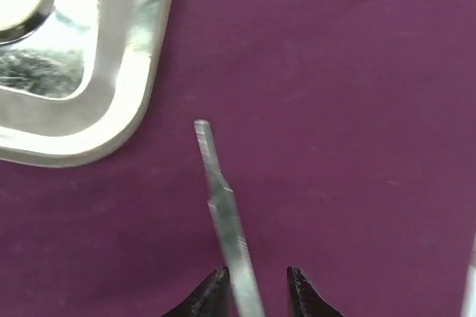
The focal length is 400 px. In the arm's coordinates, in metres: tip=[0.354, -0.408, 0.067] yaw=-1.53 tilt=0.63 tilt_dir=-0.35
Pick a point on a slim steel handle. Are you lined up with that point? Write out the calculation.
Slim steel handle: pixel (225, 219)
Where the gripper would land if it went straight down: (239, 238)
Error right in the image ≈ -0.007 m
Error up in the image ≈ 0.009 m
Image right, in the arm's axes = (cos(yaw), sin(yaw)) = (cos(-1.53), sin(-1.53)) = (0.041, -0.999)
Image up, in the arm's axes = (-sin(yaw), cos(yaw)) = (0.999, 0.041)
Move = error right * image right + error up * image up = -0.007 * (0.041, -0.999) + 0.009 * (0.999, 0.041) = (0.009, 0.007) m
Goal = tip + move = (0.354, -0.408) + (0.009, 0.007) = (0.363, -0.401) m
Length of the move = sqrt(0.009^2 + 0.007^2) = 0.011 m
Lined up (within 0.02 m)? 0.011 < 0.02, so yes
